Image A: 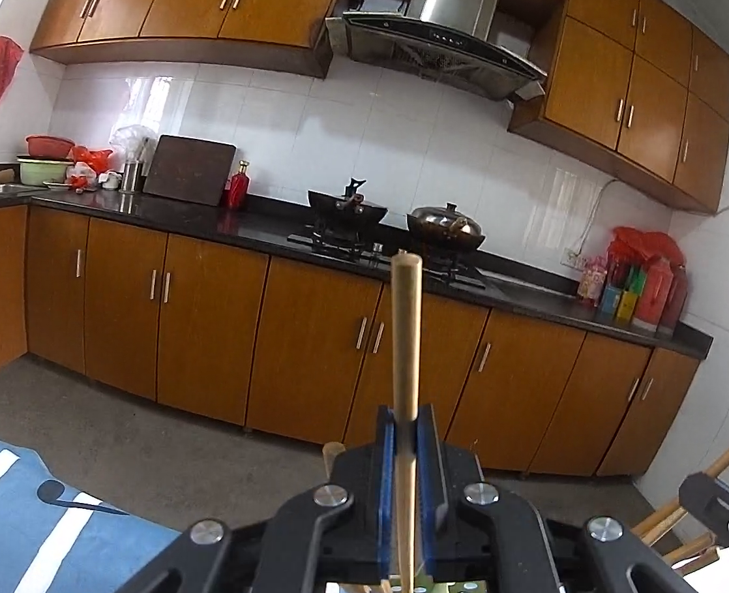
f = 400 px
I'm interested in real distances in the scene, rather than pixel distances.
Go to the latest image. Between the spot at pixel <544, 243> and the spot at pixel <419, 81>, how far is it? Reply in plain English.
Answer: A string stretched from the spot at pixel <419, 81> to the spot at pixel <544, 243> would measure 99 cm.
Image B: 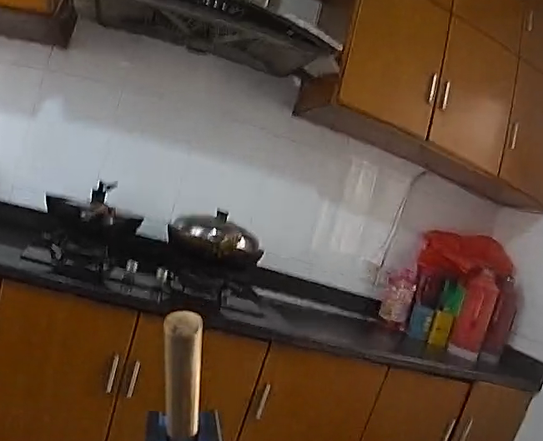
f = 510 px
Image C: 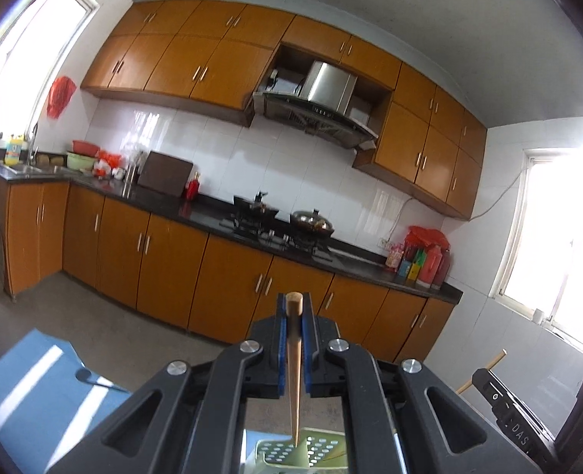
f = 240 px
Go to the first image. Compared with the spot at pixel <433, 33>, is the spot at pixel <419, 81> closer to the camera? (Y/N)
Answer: N
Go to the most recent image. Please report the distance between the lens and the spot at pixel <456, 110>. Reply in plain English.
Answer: The image puts the spot at pixel <456, 110> at a depth of 146 cm.
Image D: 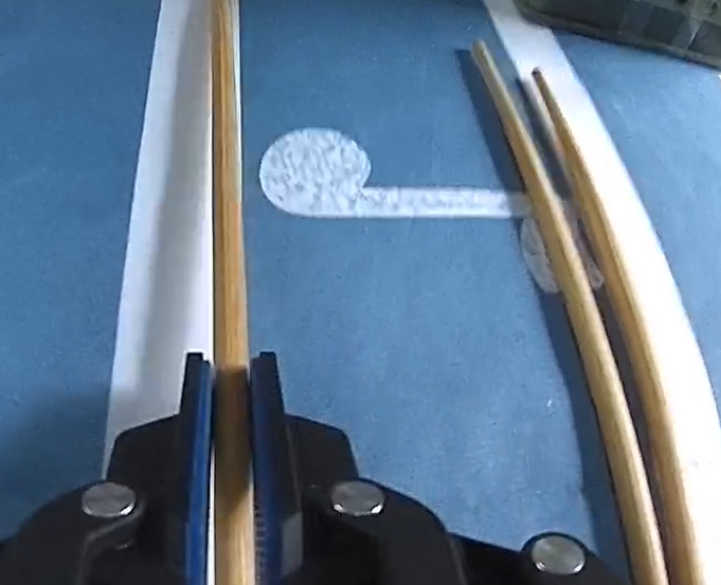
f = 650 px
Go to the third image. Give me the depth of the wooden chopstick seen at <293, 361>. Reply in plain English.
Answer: The z-distance from the camera to the wooden chopstick seen at <293, 361> is 10 cm.
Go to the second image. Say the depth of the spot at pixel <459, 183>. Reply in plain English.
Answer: The distance between the lens and the spot at pixel <459, 183> is 220 cm.
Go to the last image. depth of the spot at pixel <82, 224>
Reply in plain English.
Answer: The spot at pixel <82, 224> lies at roughly 15 cm from the camera.
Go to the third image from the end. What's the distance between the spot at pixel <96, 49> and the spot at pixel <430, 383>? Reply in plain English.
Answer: The direct distance between the spot at pixel <96, 49> and the spot at pixel <430, 383> works out to 165 cm.
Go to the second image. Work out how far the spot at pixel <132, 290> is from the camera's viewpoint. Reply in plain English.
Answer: The camera depth at the spot at pixel <132, 290> is 133 cm.
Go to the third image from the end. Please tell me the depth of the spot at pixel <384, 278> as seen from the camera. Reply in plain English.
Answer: Along the camera's viewing axis, the spot at pixel <384, 278> is 215 cm out.
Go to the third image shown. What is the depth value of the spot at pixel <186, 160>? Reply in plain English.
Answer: The camera sees the spot at pixel <186, 160> at a depth of 164 cm.
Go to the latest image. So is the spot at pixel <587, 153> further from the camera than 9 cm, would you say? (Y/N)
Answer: Y
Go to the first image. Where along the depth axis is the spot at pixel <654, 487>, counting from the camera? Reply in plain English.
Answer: Looking through the camera, the spot at pixel <654, 487> is about 143 cm away.
